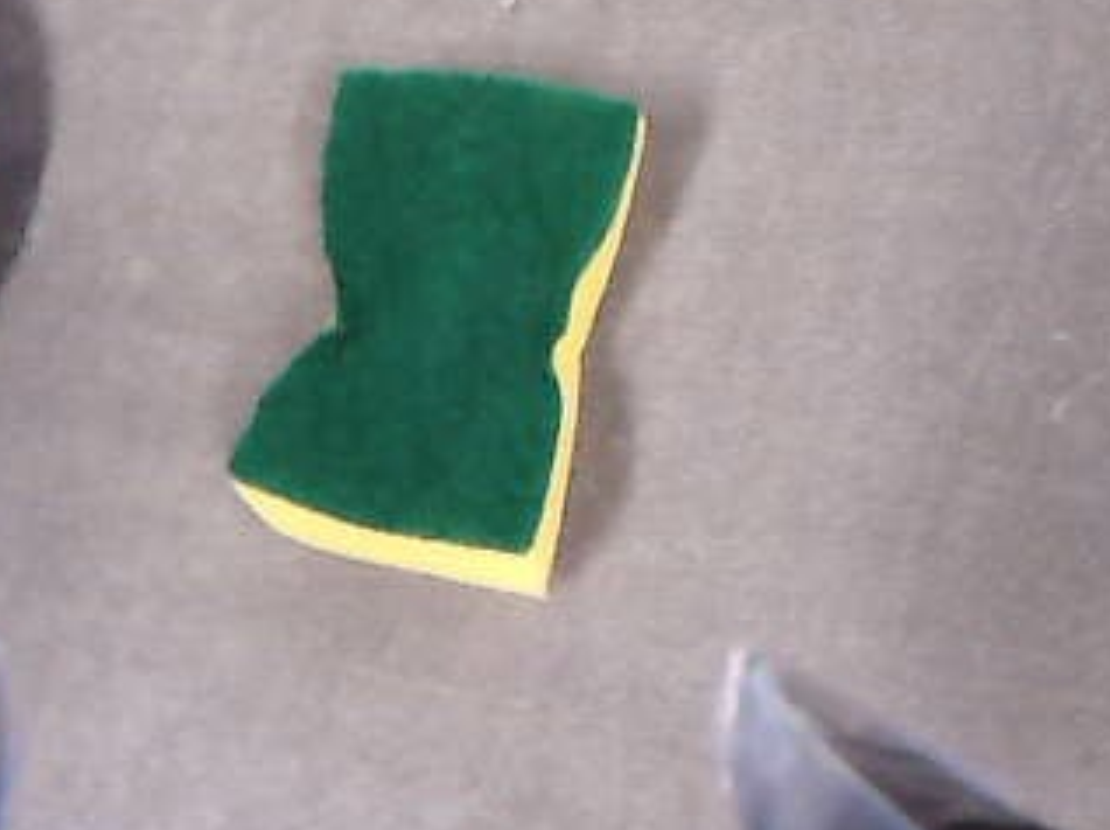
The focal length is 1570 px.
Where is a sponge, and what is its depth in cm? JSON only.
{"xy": [404, 446], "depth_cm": 31.1}
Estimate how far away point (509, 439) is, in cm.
30.7
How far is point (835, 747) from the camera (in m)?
0.096
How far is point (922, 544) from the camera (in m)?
0.309
